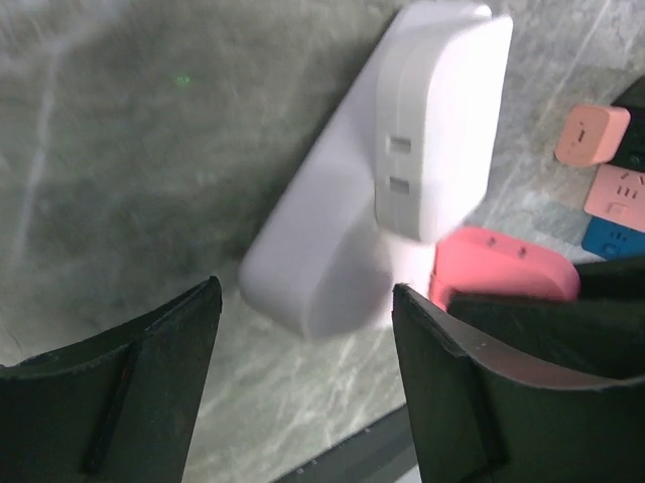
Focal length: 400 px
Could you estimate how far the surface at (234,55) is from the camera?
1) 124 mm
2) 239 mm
1) 124 mm
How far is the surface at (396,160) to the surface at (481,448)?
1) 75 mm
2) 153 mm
1) 75 mm
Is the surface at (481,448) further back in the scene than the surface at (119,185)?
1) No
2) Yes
1) No
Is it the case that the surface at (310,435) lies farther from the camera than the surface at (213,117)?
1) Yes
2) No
1) Yes
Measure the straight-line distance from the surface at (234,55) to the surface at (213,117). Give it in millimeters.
20 mm
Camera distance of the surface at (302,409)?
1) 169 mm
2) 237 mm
2) 237 mm
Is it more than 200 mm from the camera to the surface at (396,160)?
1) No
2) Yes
1) No
